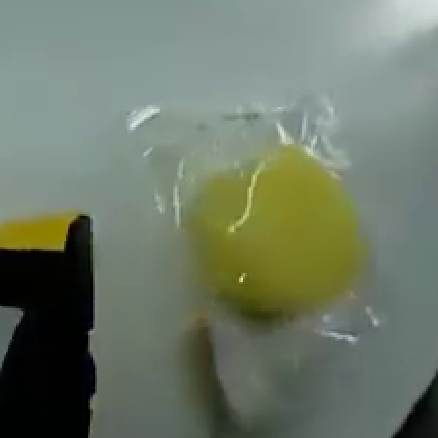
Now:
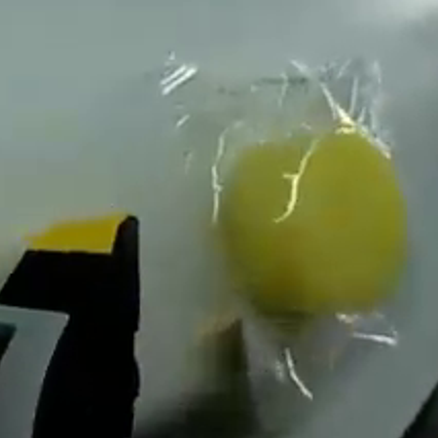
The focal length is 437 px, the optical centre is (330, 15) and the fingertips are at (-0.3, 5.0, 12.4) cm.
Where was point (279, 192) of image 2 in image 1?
[235, 203]
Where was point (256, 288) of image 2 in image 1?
[222, 294]
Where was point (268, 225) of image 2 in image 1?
[227, 234]
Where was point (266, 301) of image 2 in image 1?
[233, 305]
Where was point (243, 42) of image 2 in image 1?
[224, 79]
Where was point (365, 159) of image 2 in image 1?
[314, 174]
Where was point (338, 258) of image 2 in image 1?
[291, 259]
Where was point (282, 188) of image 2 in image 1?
[238, 200]
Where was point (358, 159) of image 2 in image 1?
[307, 174]
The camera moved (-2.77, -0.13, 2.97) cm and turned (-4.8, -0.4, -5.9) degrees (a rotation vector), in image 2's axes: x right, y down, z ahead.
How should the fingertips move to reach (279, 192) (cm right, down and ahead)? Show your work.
In image 1: (235, 203)
Lens distortion: too large to triangulate
Depth by eye ≈ 14.1 cm
Right of the camera ≈ -1.8 cm
Down from the camera ≈ 6.1 cm
Offset = (right, down, depth) - fingertips = (-1.8, 6.1, 14.1) - (-0.3, 5.0, 12.4) = (-1.5, 1.1, 1.7) cm
Between the fingers? no
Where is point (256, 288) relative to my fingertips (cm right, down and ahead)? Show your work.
In image 1: (222, 294)
Lens distortion: too large to triangulate
Depth by eye ≈ 14.2 cm
Right of the camera ≈ -2.9 cm
Down from the camera ≈ 10.5 cm
Offset = (right, down, depth) - fingertips = (-2.9, 10.5, 14.2) - (-0.3, 5.0, 12.4) = (-2.6, 5.5, 1.8) cm
Between the fingers? no
